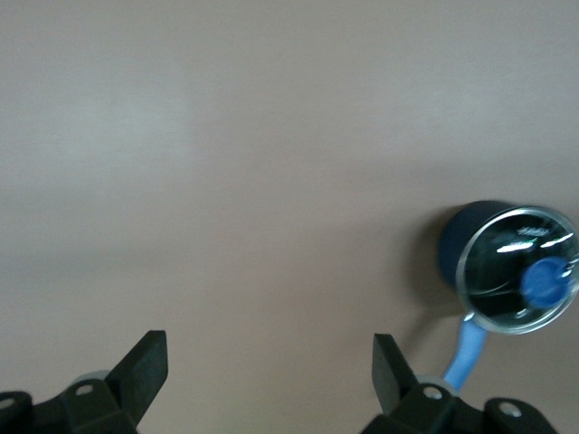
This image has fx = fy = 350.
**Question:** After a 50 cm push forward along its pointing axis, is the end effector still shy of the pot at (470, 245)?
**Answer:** nope

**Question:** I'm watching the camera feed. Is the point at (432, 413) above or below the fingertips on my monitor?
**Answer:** below

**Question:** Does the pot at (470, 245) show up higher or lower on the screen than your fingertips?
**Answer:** higher

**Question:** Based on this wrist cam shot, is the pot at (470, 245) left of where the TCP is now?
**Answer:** nope

